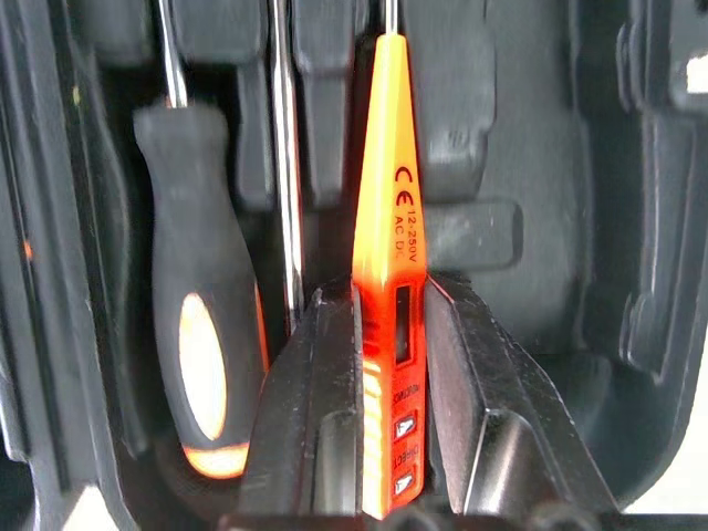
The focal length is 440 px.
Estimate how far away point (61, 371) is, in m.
0.08
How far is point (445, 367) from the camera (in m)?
0.08
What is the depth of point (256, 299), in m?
0.09
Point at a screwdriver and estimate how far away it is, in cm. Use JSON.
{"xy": [210, 334], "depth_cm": 8.7}
